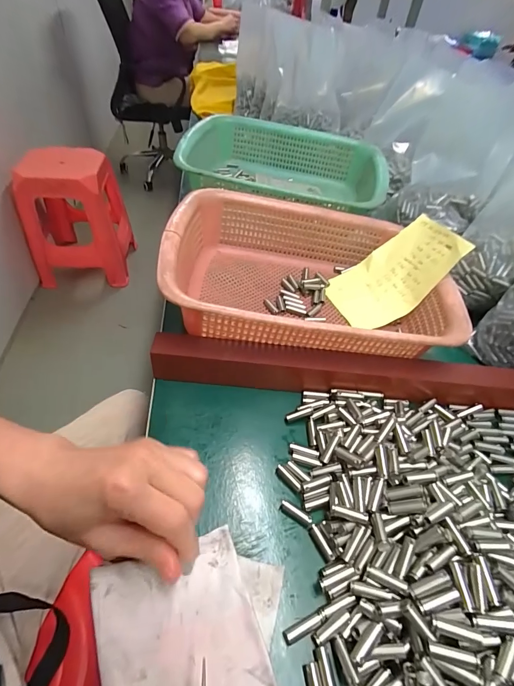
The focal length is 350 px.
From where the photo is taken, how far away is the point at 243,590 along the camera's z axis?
0.22 metres

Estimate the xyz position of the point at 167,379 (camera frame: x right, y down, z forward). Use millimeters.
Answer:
(-84, 34, 326)

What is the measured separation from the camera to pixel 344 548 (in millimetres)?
236

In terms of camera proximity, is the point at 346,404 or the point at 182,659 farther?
the point at 346,404

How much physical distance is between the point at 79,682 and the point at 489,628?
439mm

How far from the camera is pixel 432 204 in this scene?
46.6cm

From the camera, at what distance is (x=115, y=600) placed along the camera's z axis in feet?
0.69

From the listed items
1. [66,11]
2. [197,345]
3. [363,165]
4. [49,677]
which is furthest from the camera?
[66,11]

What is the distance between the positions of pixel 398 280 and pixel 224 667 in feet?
1.28

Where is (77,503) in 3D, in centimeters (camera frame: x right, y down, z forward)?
(-10.0, 9.0, 19.5)

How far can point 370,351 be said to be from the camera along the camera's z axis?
326 mm

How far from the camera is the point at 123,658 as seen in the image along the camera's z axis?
19.2cm

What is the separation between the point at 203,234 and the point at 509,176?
1.245 feet

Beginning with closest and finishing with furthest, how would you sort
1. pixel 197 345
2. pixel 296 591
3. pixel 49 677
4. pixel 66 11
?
pixel 296 591 < pixel 197 345 < pixel 49 677 < pixel 66 11

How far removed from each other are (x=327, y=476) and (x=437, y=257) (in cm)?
27.8

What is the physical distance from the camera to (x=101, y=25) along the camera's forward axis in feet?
4.83

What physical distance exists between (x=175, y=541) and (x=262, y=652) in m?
0.08

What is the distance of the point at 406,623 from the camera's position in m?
0.20

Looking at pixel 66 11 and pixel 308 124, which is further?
pixel 66 11

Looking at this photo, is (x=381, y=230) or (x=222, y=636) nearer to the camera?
(x=222, y=636)

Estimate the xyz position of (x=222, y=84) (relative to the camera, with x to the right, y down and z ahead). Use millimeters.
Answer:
(-112, -839, 1129)

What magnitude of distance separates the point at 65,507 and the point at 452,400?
33.3 cm

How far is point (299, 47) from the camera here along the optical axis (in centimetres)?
60.1
